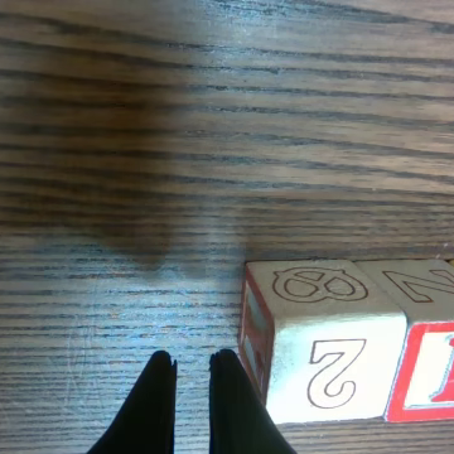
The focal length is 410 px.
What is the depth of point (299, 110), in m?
0.100
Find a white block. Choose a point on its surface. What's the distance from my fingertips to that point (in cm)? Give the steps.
Where the fingertips would meet: at (182, 373), depth ~ 9.5 cm
White block: at (324, 329), depth ~ 8.8 cm
Forward = object depth - fingertip depth = 8.8 - 9.5 = -0.7 cm
Right of the fingertips ~ 3.1 cm
Down from the fingertips ~ -1.2 cm
Straight-line distance = sqrt(forward**2 + right**2 + down**2) = sqrt((-0.7)**2 + 3.1**2 + (-1.2)**2) = 3.4 cm
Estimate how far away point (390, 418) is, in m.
0.099
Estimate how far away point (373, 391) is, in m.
0.096
